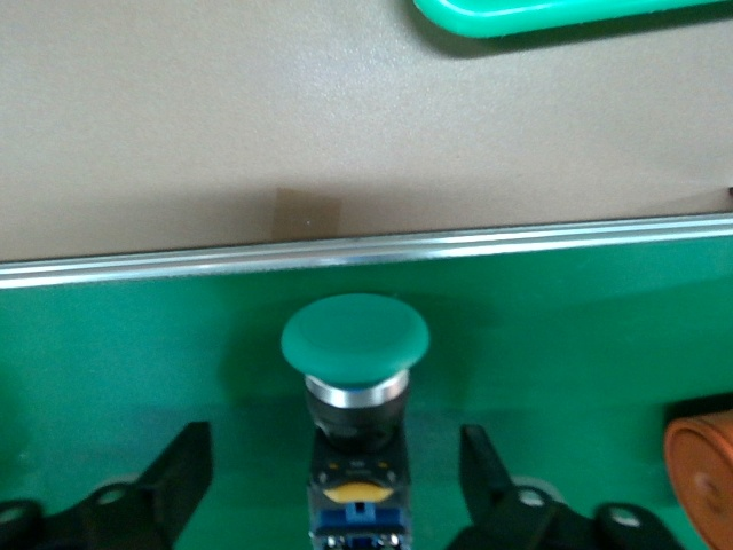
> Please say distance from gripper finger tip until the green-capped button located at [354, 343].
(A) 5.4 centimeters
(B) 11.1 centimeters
(A) 5.4 centimeters
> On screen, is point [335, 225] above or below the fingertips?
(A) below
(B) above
(B) above
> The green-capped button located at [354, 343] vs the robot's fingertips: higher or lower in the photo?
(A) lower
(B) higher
(B) higher
